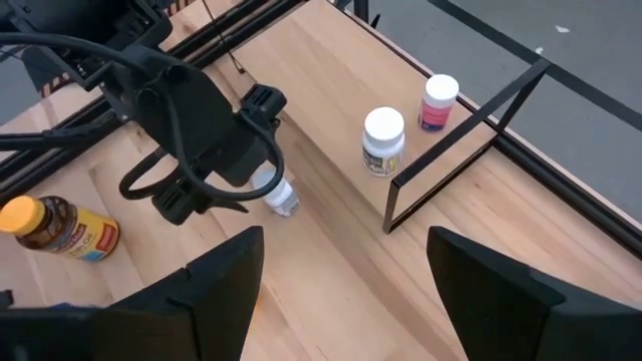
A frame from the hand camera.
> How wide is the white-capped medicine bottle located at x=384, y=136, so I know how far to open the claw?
4.8 cm
